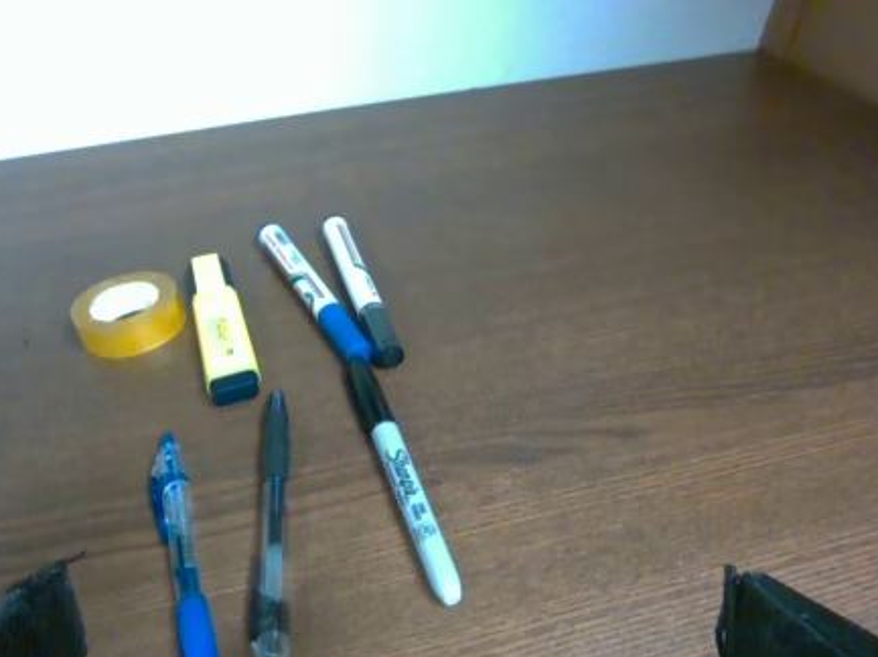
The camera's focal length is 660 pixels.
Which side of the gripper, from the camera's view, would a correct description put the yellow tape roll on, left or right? left
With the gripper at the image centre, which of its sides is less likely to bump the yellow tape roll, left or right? right
